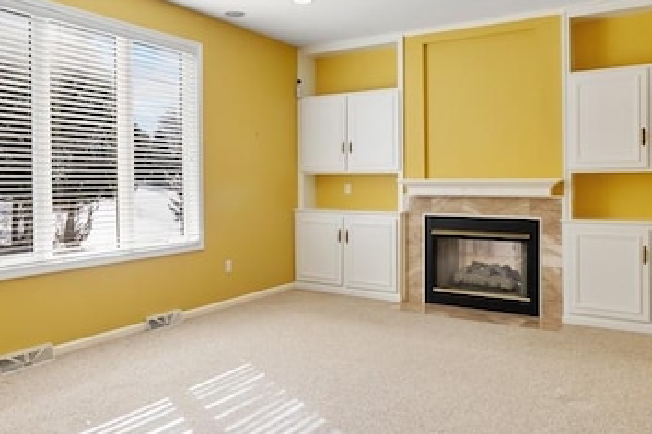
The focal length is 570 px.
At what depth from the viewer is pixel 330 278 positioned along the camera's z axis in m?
6.21

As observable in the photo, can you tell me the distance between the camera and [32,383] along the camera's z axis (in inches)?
134

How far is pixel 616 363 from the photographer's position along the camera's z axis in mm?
3924

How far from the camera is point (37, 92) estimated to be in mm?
3704

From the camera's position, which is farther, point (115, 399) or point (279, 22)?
point (279, 22)

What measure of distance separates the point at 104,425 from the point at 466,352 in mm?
2491

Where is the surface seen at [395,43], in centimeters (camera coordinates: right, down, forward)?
(71, -184, 590)

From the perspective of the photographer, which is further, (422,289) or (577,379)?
(422,289)

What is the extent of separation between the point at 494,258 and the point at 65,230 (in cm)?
380

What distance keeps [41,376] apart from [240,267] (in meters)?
2.34

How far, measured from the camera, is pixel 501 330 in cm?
480

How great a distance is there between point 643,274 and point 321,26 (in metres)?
3.57

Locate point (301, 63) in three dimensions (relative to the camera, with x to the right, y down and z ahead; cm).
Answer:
(-29, -177, 638)

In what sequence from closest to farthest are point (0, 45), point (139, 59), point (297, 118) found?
point (0, 45)
point (139, 59)
point (297, 118)

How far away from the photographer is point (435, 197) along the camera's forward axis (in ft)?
18.6

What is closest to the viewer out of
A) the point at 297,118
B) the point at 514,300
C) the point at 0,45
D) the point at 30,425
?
the point at 30,425

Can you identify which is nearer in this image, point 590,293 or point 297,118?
point 590,293

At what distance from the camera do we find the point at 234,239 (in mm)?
5534

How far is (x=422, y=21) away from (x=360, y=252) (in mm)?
2403

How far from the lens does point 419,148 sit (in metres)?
5.75

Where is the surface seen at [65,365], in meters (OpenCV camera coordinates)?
(-1.74, 0.98, 3.74)

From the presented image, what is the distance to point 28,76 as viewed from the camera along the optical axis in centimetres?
365

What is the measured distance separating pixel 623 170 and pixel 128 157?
4.04 m
